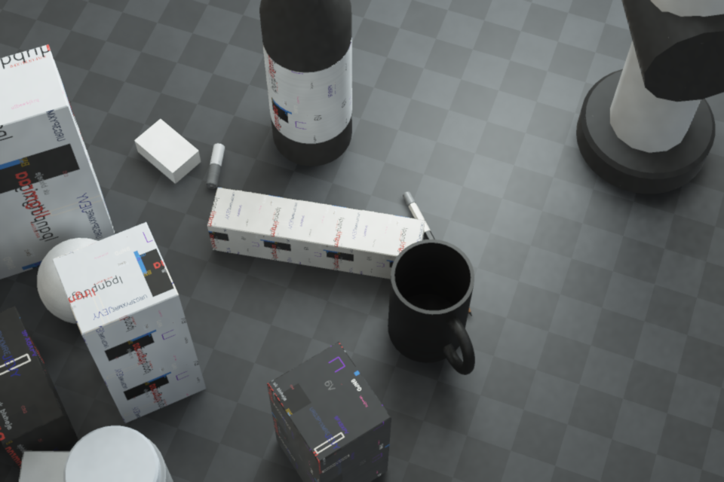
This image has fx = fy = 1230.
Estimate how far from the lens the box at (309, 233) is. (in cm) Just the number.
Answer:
107.0
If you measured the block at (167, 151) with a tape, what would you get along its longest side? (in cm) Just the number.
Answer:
5.6
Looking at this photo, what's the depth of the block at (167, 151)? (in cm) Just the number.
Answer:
114.1
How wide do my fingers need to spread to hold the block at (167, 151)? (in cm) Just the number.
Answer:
3.7
